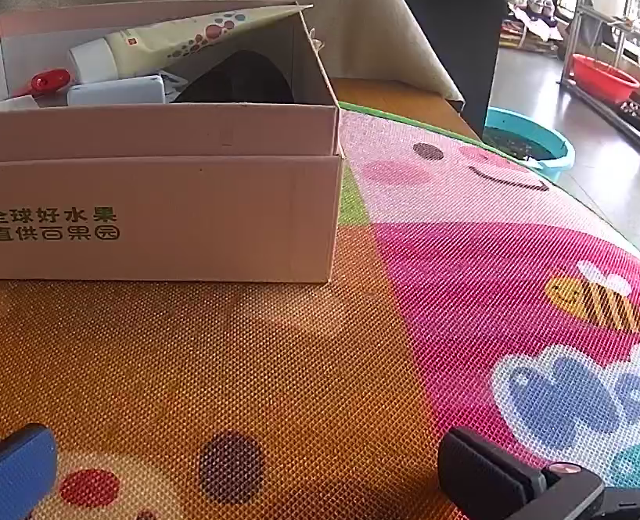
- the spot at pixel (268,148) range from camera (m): 0.184
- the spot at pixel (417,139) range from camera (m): 0.331
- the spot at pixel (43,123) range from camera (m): 0.169
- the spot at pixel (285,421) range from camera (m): 0.162
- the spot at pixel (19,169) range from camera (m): 0.175
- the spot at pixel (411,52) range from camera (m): 0.429
